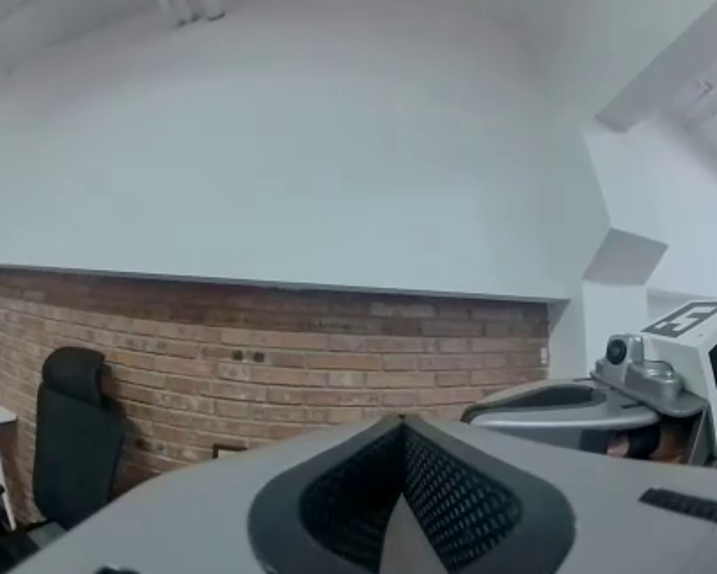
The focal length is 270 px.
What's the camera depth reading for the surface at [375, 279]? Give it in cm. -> Somewhere near 77.9 centimetres.
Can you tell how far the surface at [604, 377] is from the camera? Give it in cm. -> About 14.4 centimetres from the camera.
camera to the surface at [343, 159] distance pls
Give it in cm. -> The surface at [343, 159] sits about 84.8 centimetres away.
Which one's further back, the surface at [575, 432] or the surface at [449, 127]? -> Farther: the surface at [449, 127]
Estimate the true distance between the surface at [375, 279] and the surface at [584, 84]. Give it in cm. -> 124.9 centimetres
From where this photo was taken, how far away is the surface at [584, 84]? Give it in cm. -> That's 73.1 centimetres.
